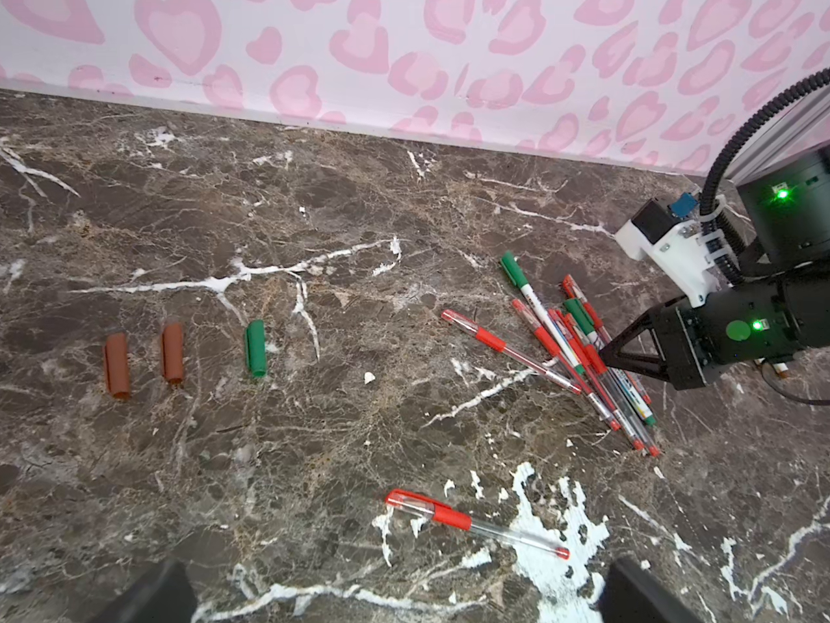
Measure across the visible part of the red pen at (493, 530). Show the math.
Real size ≈ 14.9 cm
Edge pixels: (388, 494), (569, 557)
Apparent size = √((569 − 388)² + (557 − 494)²) = 192 px
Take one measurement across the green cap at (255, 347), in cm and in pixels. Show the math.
Real size ≈ 4.2 cm
Edge pixels: (254, 321), (257, 377)
Apparent size = √((257 − 254)² + (377 − 321)²) = 56 px
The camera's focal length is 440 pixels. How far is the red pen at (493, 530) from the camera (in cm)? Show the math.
Depth = focal length × real size / apparent size = 440 × 14.9 / 192 = 34.1 cm
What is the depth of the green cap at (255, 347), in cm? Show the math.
Depth = focal length × real size / apparent size = 440 × 4.2 / 56 = 33.0 cm
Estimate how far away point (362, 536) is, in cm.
30.2
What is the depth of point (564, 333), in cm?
44.7
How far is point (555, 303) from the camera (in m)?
0.475
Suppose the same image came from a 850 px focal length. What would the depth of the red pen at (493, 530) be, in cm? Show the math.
Depth = focal length × real size / apparent size = 850 × 14.9 / 192 = 66.0 cm
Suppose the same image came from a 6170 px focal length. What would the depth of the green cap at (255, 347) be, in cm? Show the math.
Depth = focal length × real size / apparent size = 6170 × 4.2 / 56 = 462.8 cm
